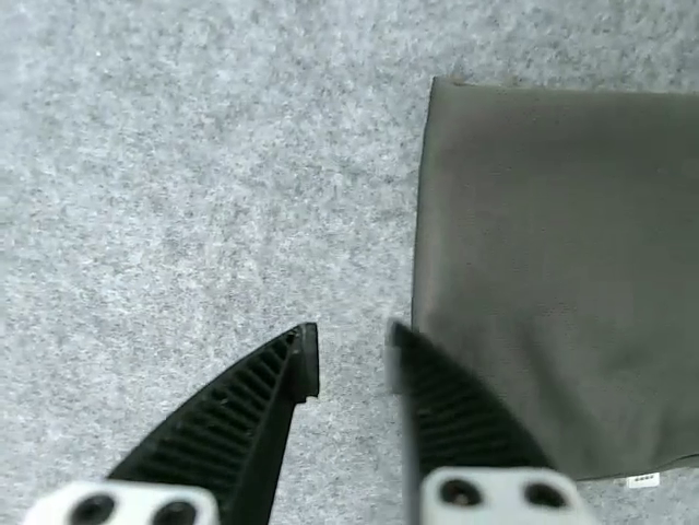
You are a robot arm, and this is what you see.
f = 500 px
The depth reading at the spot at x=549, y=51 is 0.167 m.
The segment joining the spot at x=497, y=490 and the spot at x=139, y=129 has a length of 0.158 m.
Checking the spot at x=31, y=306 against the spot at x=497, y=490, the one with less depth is the spot at x=497, y=490.
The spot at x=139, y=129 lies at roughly 0.175 m from the camera.
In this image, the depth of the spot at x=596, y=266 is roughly 0.198 m.
